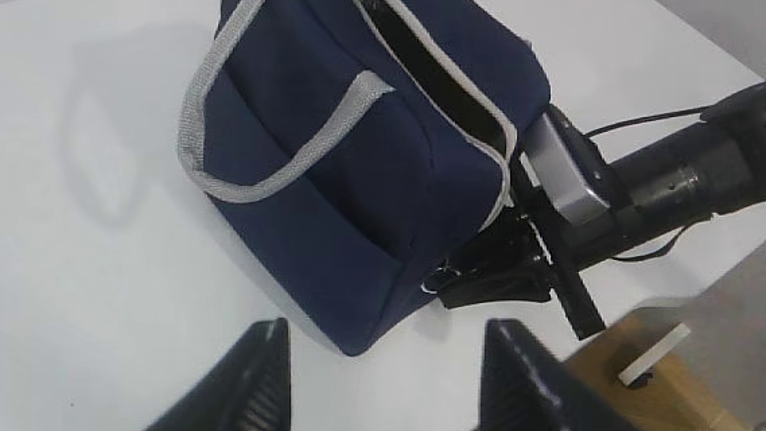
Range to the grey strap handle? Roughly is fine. 0.36 metres
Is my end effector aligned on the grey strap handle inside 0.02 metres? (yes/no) Yes
